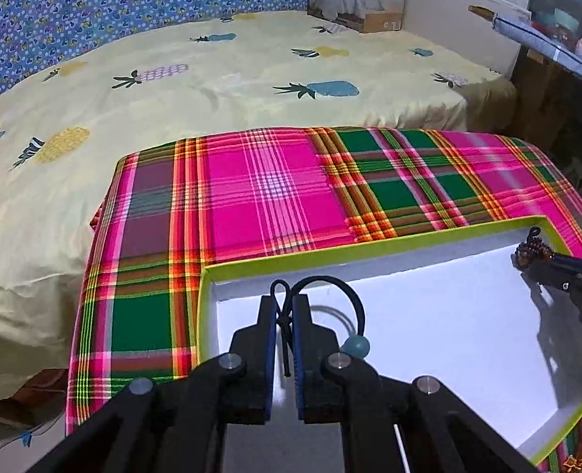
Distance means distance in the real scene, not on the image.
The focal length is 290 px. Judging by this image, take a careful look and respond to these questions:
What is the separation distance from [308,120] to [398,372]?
1.281ft

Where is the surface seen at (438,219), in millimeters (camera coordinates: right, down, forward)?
(121, -13, 216)

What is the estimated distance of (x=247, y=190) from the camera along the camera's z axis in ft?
0.71

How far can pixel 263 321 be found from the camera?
95mm

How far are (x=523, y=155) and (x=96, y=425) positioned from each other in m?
0.48

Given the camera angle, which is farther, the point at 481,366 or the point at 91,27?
the point at 91,27

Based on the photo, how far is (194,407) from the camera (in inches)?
2.13

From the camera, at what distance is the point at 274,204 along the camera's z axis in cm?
21.1

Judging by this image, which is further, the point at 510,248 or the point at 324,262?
the point at 510,248

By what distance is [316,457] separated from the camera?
109 mm

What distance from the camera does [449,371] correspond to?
0.14 m

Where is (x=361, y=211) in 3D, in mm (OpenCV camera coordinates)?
(53, -19, 213)

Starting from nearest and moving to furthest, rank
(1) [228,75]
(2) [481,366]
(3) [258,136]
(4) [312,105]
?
(2) [481,366] < (3) [258,136] < (4) [312,105] < (1) [228,75]

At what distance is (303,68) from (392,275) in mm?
613

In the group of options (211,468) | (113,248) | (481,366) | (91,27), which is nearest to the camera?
(211,468)

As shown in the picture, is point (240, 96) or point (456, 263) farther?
point (240, 96)

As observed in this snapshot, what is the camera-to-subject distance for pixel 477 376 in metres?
0.13

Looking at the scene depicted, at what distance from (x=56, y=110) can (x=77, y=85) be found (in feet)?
0.50

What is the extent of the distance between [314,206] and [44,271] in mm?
307

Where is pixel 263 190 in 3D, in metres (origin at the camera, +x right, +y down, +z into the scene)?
(-0.021, -0.035, 0.219)

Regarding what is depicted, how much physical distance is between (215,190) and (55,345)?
0.31 m

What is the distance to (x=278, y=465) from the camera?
0.348ft

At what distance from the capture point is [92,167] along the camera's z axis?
33.7cm
